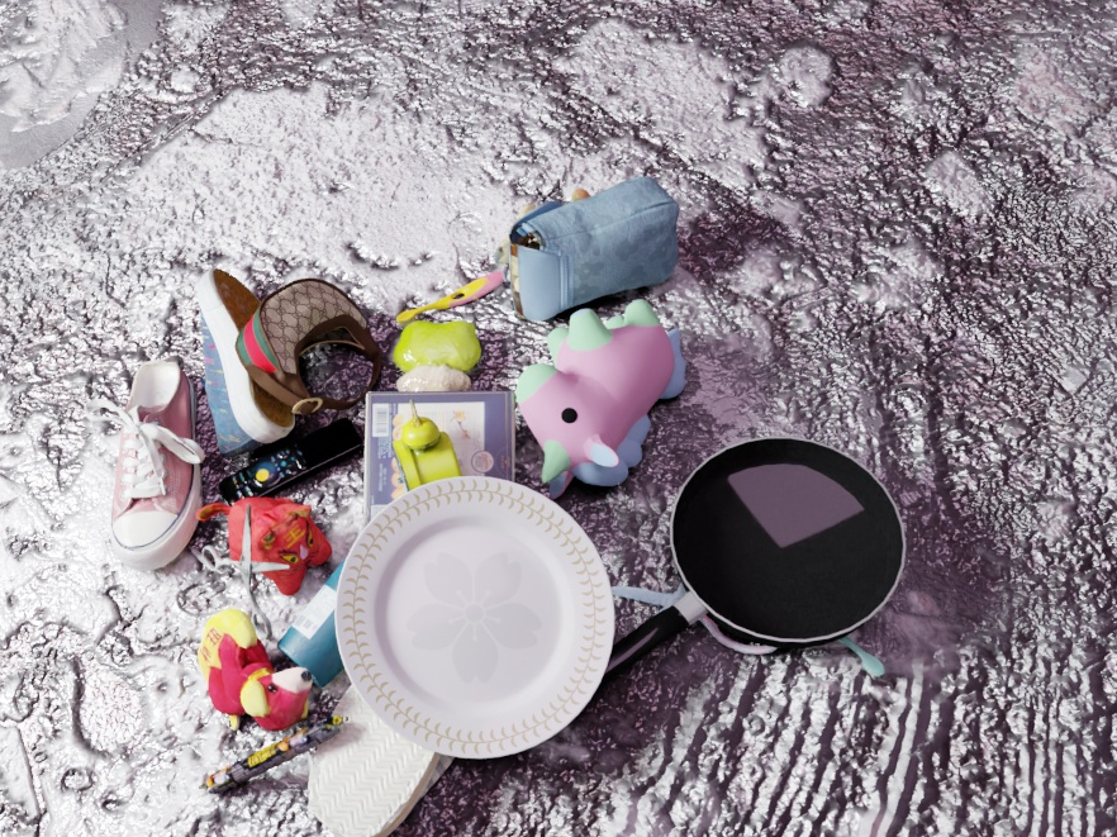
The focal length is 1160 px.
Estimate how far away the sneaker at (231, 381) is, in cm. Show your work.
Edges: (217, 269), (257, 447)
Actual span across the view ~ 19.3 cm
Span in the image = sqrt((257 - 217)**2 + (447 - 269)**2) = 182 px
Depth = focal length * actual span / span in the image = 1160 * 19.3 / 182 = 123.0 cm
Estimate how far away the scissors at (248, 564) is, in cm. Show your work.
Edges: (198, 512), (270, 621)
Actual span across the view ~ 12.3 cm
Span in the image = sqrt((270 - 198)**2 + (621 - 512)**2) = 131 px
Depth = focal length * actual span / span in the image = 1160 * 12.3 / 131 = 108.9 cm
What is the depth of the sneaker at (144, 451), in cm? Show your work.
Edges: (144, 363), (165, 565)
Actual span across the view ~ 20.5 cm
Span in the image = sqrt((165 - 144)**2 + (565 - 363)**2) = 203 px
Depth = focal length * actual span / span in the image = 1160 * 20.5 / 203 = 117.1 cm
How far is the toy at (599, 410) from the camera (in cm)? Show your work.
Edges: (592, 309), (593, 486)
Actual span across the view ~ 17.3 cm
Span in the image = sqrt((593 - 592)**2 + (486 - 309)**2) = 177 px
Depth = focal length * actual span / span in the image = 1160 * 17.3 / 177 = 113.4 cm
